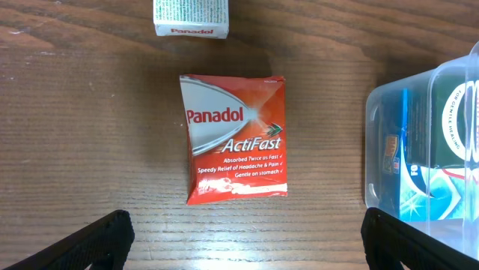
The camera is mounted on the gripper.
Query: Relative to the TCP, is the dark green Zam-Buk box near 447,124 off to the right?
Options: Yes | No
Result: Yes
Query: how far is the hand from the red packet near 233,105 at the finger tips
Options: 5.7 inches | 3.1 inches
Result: 3.1 inches
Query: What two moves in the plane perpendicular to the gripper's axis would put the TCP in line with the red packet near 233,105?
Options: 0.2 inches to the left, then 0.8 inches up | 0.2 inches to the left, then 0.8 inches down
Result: 0.2 inches to the left, then 0.8 inches up
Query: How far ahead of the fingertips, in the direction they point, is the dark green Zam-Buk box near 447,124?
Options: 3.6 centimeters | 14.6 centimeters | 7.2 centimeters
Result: 7.2 centimeters
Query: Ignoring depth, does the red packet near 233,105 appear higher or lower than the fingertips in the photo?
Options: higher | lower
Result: higher
